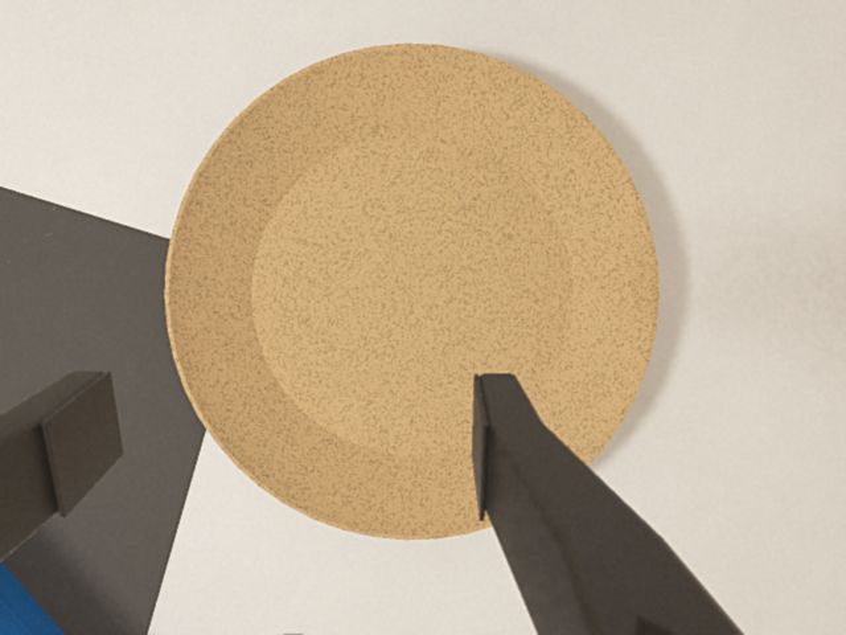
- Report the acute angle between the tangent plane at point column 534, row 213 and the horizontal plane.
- 0°
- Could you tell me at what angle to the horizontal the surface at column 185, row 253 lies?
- 38°
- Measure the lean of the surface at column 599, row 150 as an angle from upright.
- 51°
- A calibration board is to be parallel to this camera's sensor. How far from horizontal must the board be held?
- 4°
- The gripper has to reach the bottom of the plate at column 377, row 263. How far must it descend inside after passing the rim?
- 0.9 inches
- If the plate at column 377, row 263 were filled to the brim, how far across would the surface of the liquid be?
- 9.8 inches
